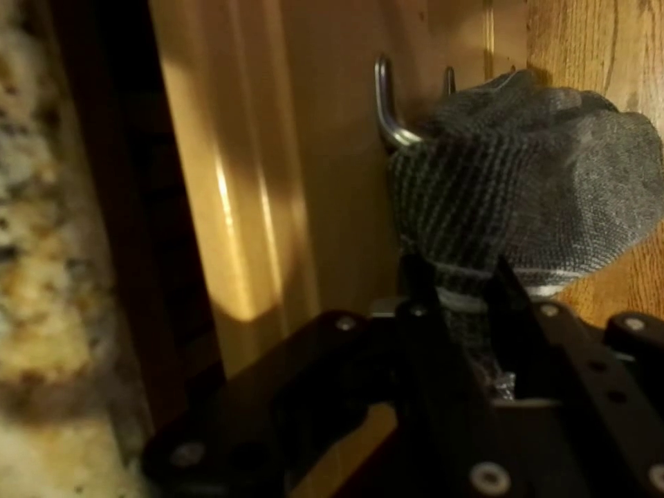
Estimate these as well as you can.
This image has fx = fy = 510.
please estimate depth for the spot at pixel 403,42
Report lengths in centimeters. Approx. 18.2 cm.
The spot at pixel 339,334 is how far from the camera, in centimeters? Approx. 11.6 cm.
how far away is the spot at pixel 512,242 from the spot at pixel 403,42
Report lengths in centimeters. Approx. 8.2 cm.
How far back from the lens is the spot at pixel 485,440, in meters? Approx. 0.074 m.
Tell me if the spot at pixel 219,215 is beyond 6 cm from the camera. Yes.
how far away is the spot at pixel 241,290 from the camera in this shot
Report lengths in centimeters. Approx. 12.0 cm.
